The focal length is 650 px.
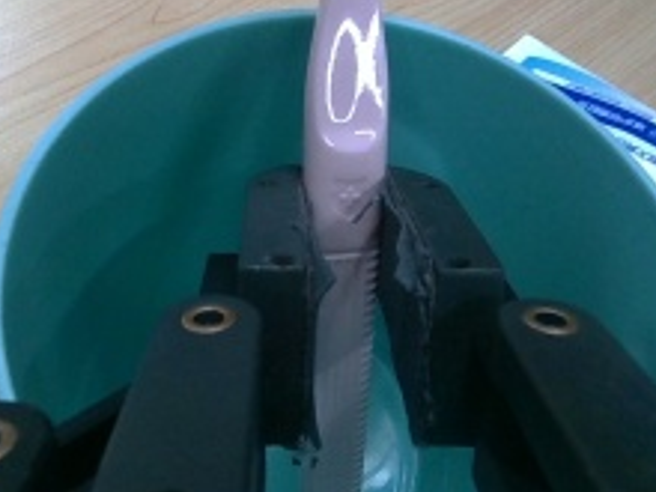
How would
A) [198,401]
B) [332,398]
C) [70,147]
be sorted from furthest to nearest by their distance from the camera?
[332,398] > [70,147] > [198,401]

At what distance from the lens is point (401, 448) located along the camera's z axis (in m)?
0.163

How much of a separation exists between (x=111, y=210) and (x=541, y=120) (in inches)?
2.70

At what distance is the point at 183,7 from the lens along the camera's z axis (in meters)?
0.235

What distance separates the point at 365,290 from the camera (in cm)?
10.2

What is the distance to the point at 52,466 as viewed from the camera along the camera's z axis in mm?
60

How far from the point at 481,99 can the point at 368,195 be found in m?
0.026

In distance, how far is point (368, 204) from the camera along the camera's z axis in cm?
9.7

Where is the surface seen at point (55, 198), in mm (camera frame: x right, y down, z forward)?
(-36, -6, 84)

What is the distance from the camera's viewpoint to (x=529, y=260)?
11.5 cm

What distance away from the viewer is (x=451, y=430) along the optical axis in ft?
0.279

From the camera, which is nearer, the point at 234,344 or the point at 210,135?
the point at 234,344

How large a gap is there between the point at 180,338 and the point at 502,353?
0.036 metres

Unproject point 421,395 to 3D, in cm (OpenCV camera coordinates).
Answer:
(1.2, 1.9, 8.4)

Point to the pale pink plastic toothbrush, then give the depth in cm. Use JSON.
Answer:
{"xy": [344, 174], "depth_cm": 9.4}

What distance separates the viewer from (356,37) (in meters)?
0.090

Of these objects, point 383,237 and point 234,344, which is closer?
point 234,344

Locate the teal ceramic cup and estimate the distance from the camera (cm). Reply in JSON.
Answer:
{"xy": [117, 189], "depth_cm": 10.0}
